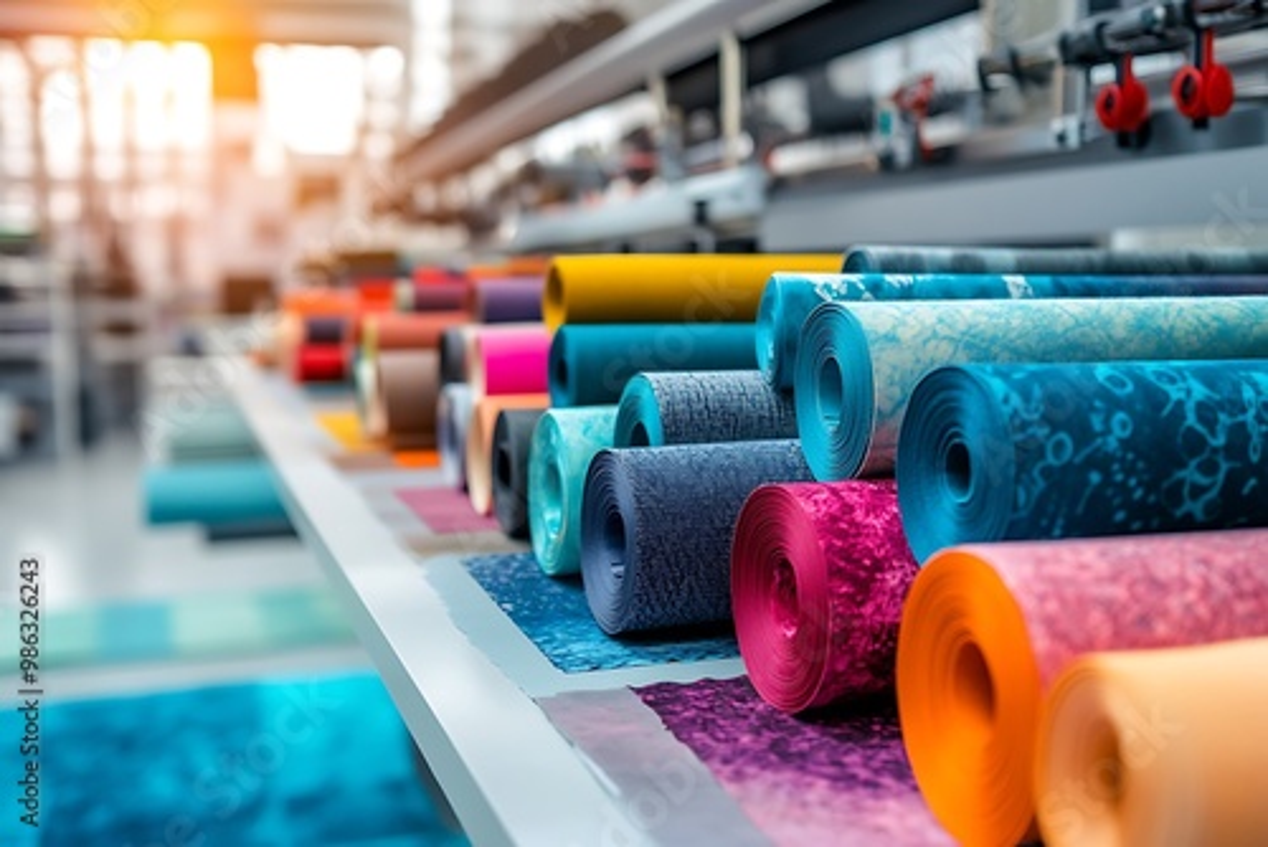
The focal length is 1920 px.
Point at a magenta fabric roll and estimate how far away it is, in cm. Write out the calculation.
Pixel: (820, 589)
Edge pixels: (810, 708), (830, 483)
Apparent size = sqrt((830 - 810)^2 + (708 - 483)^2) = 226 px
Real size ≈ 13.8 cm
Distance = focal length * real size / apparent size = 1920 * 13.8 / 226 = 117.2 cm
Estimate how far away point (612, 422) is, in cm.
147.5
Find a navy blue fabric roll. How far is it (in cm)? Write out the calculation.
Pixel: (670, 528)
Edge pixels: (592, 612), (754, 442)
Apparent size = sqrt((754 - 592)^2 + (612 - 442)^2) = 235 px
Real size ≈ 16.0 cm
Distance = focal length * real size / apparent size = 1920 * 16.0 / 235 = 130.7 cm
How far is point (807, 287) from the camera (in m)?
1.34
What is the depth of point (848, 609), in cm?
115.3
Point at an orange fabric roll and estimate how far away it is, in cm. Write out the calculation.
Pixel: (485, 442)
Edge pixels: (472, 505), (511, 394)
Apparent size = sqrt((511 - 472)^2 + (505 - 394)^2) = 118 px
Real size ≈ 10.6 cm
Distance = focal length * real size / apparent size = 1920 * 10.6 / 118 = 172.5 cm
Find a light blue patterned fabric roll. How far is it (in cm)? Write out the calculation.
Pixel: (564, 480)
Edge pixels: (546, 571), (576, 409)
Apparent size = sqrt((576 - 546)^2 + (571 - 409)^2) = 165 px
Real size ≈ 12.6 cm
Distance = focal length * real size / apparent size = 1920 * 12.6 / 165 = 146.6 cm
